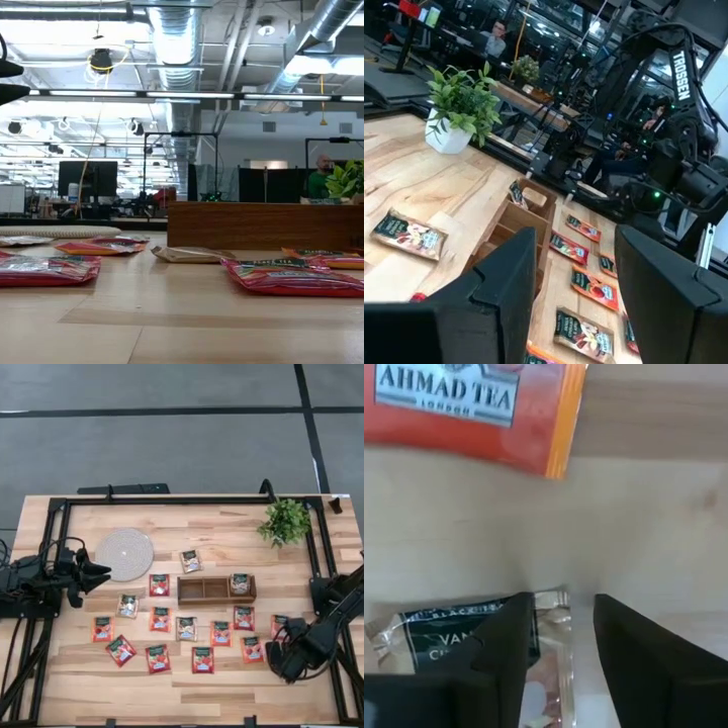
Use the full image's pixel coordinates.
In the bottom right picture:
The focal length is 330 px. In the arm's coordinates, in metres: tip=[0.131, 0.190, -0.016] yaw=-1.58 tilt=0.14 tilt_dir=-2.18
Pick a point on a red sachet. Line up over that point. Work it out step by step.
Red sachet: pixel (443, 410)
Where the gripper would land: (562, 604)
Error right in the image ≈ -0.033 m
Error up in the image ≈ 0.060 m
Image right, in the arm's axes = (cos(yaw), sin(yaw)) = (cos(-1.58), sin(-1.58)) = (-0.009, -1.000)
Image up, in the arm's axes = (-sin(yaw), cos(yaw)) = (1.000, -0.009)
Move = error right × image right + error up × image up = -0.033 × (-0.009, -1.000) + 0.060 × (1.000, -0.009) = (0.060, 0.032) m
New position = tip + move = (0.131, 0.190) + (0.060, 0.032) = (0.191, 0.222) m
Length of the move = √(0.060² + 0.032²) = 0.068 m
Lined up to begin with (within 0.02 m)? 0.068 ≥ 0.02, so no
